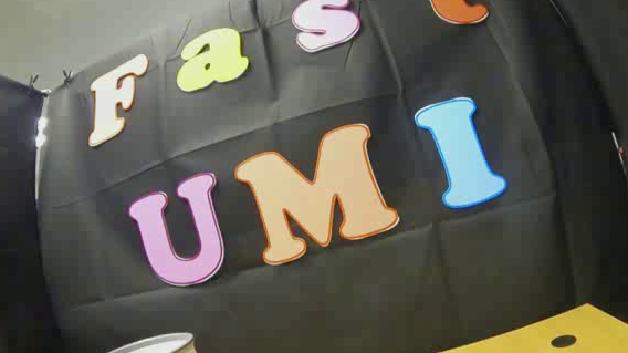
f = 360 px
Measured from the camera, the point at (310, 60) is 103 centimeters away.
Measured from the camera, the point at (598, 30) is 77 centimeters away.
The camera's distance to the point at (138, 135) comes out to 109 centimeters.
Measured point to point, the point at (92, 168) and the point at (395, 336) are 118 centimeters apart.
Of the point at (395, 336) and the point at (92, 168), the one farther from the camera is the point at (92, 168).
Seen from the camera, the point at (446, 8) lies at a depth of 98 centimeters.
